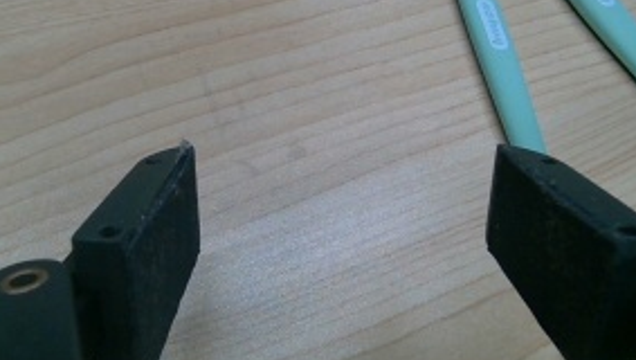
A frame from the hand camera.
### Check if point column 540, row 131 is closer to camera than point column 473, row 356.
No

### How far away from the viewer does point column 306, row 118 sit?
6.3 inches

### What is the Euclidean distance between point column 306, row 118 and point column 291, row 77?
0.7 inches

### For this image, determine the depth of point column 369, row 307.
5.5 inches

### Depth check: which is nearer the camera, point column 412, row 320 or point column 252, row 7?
Point column 412, row 320

